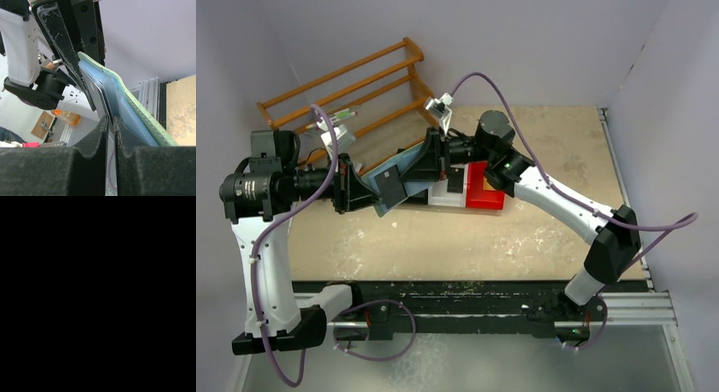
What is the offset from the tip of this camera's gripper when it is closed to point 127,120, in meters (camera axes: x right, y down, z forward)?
(0.011, -0.001, -0.029)

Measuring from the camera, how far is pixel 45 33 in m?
0.185

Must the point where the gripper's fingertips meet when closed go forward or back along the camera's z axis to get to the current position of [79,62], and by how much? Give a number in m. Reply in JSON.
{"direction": "forward", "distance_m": 0.023}

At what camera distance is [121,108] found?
12.7 centimetres

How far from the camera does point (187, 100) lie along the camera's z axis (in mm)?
540

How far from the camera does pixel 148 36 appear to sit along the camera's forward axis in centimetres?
56.7

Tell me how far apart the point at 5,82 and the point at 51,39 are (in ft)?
0.867

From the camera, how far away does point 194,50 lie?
547 mm

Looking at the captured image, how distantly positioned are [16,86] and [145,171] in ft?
1.353

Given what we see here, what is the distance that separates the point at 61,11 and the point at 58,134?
264.5 cm

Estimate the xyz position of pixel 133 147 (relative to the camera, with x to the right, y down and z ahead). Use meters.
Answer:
(0.017, 0.023, 0.074)

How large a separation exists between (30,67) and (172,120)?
46.5 cm

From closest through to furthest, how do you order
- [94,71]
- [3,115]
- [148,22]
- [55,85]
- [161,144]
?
[161,144]
[94,71]
[55,85]
[148,22]
[3,115]

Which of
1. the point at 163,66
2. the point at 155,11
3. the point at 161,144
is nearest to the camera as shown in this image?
the point at 161,144

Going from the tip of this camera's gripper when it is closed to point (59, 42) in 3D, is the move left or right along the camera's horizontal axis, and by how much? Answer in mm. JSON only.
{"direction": "left", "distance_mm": 53}

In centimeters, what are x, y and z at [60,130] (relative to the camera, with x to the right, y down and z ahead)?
(-61.1, 52.9, 269.2)

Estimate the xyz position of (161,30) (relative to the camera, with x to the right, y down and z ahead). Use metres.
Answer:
(0.217, -0.232, 0.534)

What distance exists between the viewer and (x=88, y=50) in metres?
0.188

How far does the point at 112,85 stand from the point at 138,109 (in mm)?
32

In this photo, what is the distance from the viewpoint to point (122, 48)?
63.8cm

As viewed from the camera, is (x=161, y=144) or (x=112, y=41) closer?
(x=161, y=144)

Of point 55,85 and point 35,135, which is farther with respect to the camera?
point 35,135

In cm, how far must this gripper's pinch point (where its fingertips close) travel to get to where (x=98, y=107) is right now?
2.7

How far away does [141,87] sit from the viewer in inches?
29.12

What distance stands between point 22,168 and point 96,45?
171 mm

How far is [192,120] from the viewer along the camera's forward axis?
1.592 feet

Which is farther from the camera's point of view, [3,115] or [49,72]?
[3,115]
